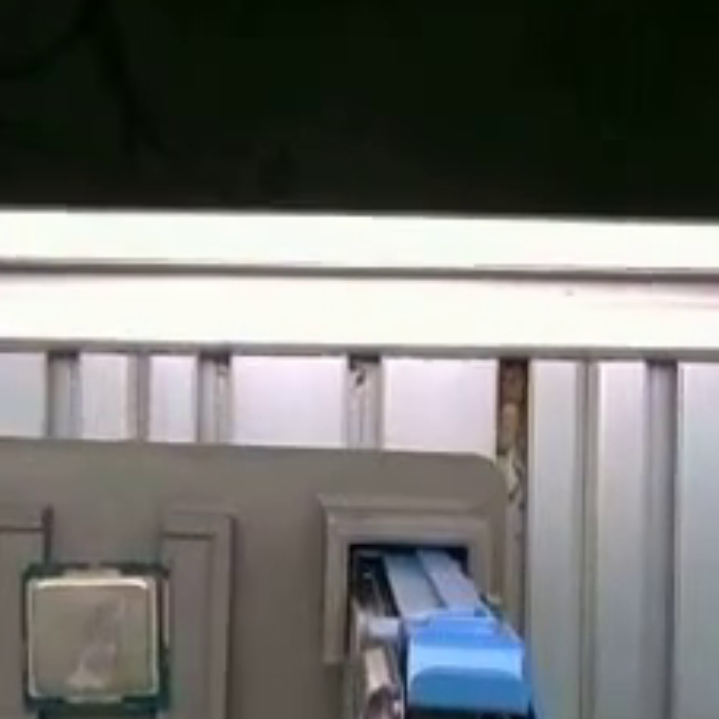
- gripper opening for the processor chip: 3.3 cm
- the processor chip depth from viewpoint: 31.3 cm
